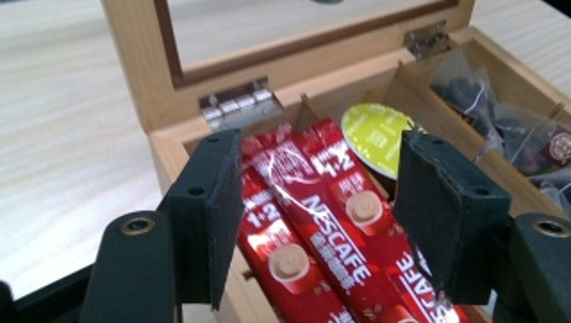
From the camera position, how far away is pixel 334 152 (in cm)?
17.9

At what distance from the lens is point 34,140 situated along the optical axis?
0.256m

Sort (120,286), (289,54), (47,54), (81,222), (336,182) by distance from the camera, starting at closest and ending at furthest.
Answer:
1. (120,286)
2. (336,182)
3. (289,54)
4. (81,222)
5. (47,54)

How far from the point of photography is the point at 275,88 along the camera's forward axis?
204 millimetres

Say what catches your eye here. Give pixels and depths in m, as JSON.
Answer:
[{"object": "red sticks", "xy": [331, 250], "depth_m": 0.150}]

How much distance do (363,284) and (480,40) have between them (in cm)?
19.8

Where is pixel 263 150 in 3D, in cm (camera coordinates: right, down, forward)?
(-1.0, -0.5, 17.6)

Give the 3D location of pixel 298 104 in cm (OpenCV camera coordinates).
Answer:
(0.7, -3.0, 20.2)

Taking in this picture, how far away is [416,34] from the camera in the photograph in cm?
23.7

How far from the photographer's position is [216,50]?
0.187m

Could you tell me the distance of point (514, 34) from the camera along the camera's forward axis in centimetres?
39.9

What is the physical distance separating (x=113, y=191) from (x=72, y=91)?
9.7cm

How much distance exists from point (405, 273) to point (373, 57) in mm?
131

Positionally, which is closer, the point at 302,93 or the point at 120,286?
the point at 120,286

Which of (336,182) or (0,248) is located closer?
(336,182)

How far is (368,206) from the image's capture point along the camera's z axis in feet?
0.544

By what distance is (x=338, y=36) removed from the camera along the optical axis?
8.34 inches

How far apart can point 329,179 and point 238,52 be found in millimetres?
77
